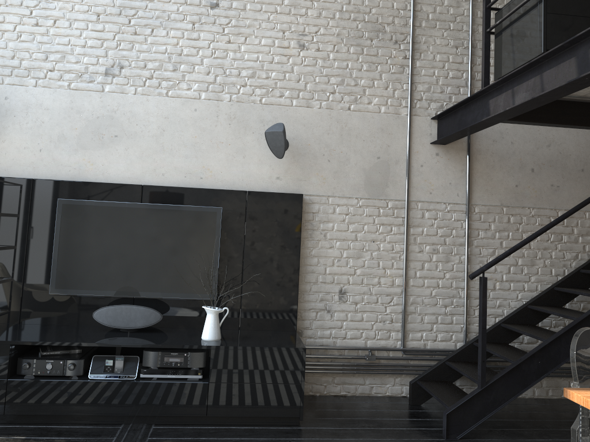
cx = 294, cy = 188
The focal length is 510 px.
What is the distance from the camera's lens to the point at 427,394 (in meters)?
4.27

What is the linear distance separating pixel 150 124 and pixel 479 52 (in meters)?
3.10

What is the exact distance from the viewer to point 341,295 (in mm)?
4477

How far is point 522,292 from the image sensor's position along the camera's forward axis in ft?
15.3

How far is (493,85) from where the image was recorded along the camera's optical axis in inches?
141

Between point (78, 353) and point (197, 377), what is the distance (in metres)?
0.91

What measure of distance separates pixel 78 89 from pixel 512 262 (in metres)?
4.15

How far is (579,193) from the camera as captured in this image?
4.81 metres

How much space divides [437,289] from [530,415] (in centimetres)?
122

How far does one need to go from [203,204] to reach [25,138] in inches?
62.4

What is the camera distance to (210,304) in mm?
4251

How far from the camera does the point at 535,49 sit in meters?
3.22

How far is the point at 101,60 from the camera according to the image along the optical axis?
440 centimetres

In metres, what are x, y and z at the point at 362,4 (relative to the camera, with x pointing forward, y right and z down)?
(4.72, 0.62, -1.70)

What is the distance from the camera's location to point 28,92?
4.31 m

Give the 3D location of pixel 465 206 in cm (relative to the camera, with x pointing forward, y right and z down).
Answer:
(467, 156, 17)

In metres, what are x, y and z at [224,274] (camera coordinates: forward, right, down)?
(4.29, -0.59, 0.73)

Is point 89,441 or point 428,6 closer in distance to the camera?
point 89,441

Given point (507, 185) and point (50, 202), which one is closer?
point (50, 202)

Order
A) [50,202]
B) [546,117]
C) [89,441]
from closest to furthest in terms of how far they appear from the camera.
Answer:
1. [89,441]
2. [546,117]
3. [50,202]

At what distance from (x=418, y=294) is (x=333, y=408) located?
48.5 inches

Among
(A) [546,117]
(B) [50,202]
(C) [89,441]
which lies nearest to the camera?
(C) [89,441]

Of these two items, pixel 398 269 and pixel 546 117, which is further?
pixel 398 269
